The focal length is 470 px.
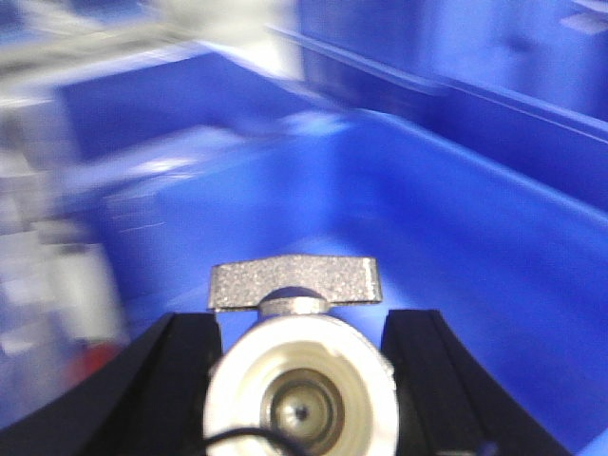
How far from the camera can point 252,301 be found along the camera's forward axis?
0.350 ft

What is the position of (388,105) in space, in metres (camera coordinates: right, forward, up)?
(0.146, 0.717, 0.155)

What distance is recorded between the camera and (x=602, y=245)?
1.188ft

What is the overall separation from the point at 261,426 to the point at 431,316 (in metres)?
0.044

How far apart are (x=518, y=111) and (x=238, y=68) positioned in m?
0.475

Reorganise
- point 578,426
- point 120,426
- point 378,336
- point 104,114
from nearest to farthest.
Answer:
point 120,426
point 578,426
point 378,336
point 104,114

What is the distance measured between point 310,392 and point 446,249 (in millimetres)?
464

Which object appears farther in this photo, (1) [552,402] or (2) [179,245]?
(2) [179,245]

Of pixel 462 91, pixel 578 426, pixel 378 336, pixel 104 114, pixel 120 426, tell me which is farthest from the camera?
pixel 104 114

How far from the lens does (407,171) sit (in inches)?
21.62

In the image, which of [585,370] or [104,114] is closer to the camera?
[585,370]

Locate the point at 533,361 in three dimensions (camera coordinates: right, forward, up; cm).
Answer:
(21.8, 42.8, -14.0)

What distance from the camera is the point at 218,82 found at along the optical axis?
88.7 cm

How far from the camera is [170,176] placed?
1.554 feet

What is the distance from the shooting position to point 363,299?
0.110 meters

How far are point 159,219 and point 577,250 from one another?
377 mm

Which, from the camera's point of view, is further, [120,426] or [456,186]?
[456,186]

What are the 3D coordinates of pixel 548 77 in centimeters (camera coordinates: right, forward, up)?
(39.8, 73.4, 20.2)

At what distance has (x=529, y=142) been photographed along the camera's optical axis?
54.5 cm

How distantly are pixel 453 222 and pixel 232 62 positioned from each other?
520mm

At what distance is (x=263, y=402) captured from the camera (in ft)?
0.311

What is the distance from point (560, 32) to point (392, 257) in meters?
0.461

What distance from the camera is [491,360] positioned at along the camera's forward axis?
1.427 feet
